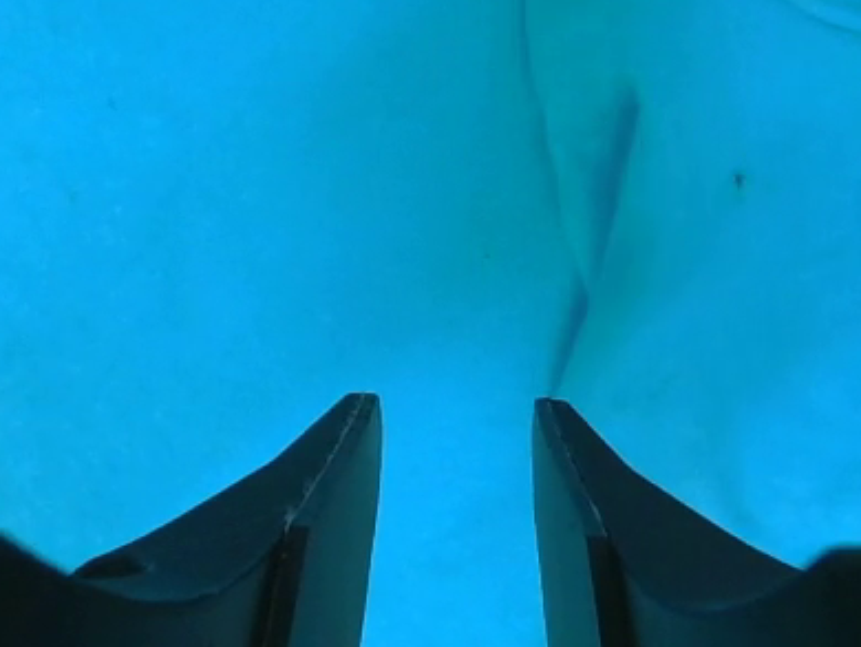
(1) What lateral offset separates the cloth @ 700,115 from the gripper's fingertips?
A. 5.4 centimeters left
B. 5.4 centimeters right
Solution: B
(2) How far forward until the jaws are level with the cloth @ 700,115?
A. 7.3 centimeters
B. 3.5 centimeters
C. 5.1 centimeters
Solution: A
